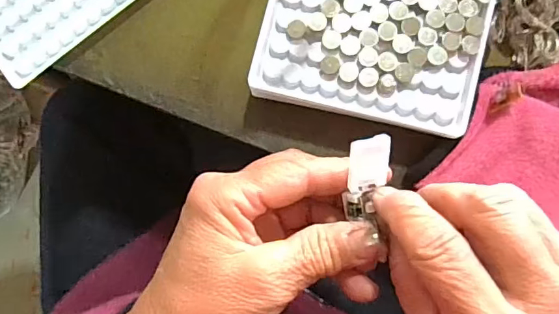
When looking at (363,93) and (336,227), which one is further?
(363,93)

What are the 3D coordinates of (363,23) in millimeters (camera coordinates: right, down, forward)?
(49, -79, 280)

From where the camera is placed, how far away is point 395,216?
0.684 ft

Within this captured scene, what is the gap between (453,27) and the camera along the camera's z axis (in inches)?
11.02

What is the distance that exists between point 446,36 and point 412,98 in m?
0.04

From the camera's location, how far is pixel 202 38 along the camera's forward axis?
31.3 cm

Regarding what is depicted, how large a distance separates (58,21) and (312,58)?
0.571 feet

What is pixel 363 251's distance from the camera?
228mm

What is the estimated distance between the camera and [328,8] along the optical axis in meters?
0.28

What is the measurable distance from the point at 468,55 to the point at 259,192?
0.505 feet

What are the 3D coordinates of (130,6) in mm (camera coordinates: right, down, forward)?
(-101, -102, 316)

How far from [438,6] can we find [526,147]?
3.85 inches

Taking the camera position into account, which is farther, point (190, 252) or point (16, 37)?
point (16, 37)

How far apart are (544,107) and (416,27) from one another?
0.09 metres

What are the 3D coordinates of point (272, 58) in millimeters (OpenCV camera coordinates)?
(-4, -60, 289)

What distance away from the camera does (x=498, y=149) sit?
0.29 meters

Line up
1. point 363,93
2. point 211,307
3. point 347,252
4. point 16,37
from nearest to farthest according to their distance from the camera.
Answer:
point 211,307, point 347,252, point 363,93, point 16,37

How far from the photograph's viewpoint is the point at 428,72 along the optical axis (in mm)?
283

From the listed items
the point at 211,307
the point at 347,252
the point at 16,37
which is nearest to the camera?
the point at 211,307

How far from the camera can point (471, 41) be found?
28.0cm

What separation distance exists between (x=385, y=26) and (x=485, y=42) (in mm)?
58

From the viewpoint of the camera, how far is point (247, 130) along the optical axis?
0.31m

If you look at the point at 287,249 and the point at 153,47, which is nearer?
the point at 287,249
